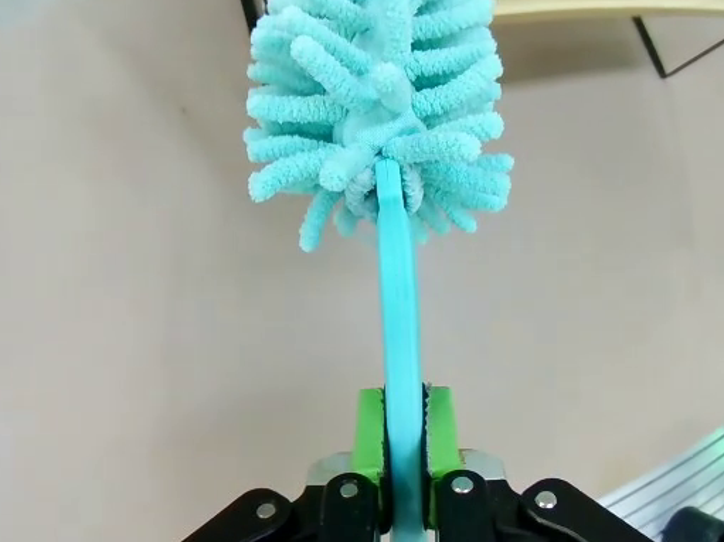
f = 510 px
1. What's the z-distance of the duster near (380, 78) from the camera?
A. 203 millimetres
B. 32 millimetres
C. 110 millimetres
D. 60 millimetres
C. 110 millimetres
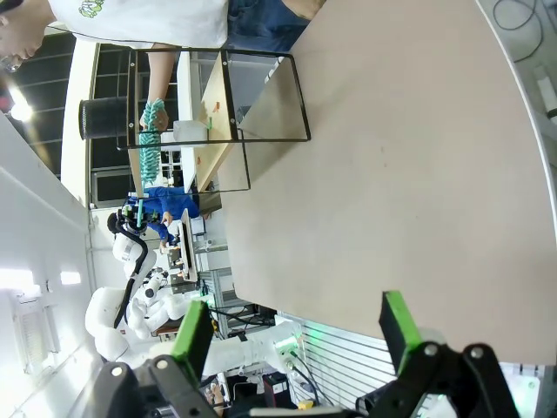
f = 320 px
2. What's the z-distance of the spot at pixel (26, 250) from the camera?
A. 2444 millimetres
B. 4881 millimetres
A. 2444 millimetres
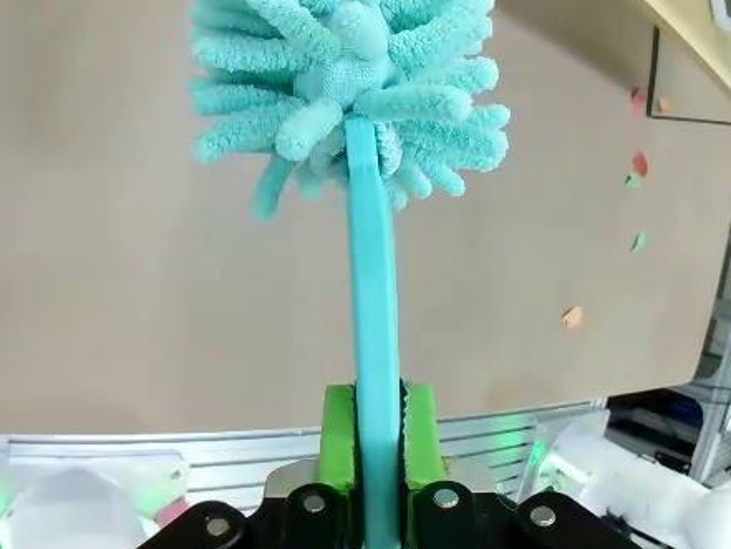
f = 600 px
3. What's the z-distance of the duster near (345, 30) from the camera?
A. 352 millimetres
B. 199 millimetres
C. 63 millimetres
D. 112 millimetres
D. 112 millimetres
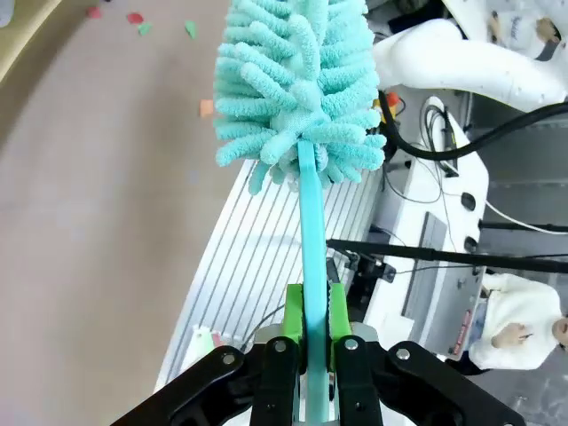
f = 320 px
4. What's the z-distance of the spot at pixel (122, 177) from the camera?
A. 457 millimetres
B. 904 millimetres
A. 457 millimetres
